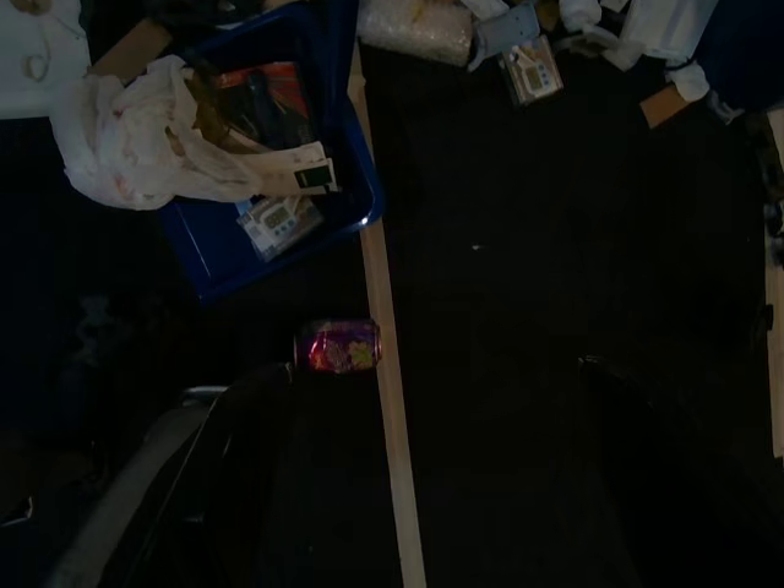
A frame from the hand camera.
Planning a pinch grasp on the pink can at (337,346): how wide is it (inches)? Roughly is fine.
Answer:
2 inches
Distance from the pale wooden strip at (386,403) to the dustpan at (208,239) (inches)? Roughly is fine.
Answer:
11 inches
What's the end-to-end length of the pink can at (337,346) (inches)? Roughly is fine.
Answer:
4 inches
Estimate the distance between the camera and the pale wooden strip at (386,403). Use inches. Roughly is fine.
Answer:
23 inches
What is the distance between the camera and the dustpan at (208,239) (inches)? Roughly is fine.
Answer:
21 inches
